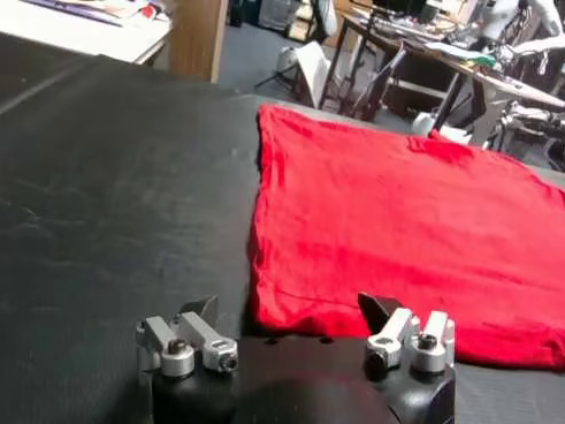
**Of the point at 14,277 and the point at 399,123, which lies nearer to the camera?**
Going with the point at 14,277.

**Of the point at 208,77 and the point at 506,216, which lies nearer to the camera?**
Going with the point at 506,216.

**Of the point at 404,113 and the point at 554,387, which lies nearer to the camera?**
Going with the point at 554,387.

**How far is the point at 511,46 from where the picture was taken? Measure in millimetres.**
About 2395 mm.

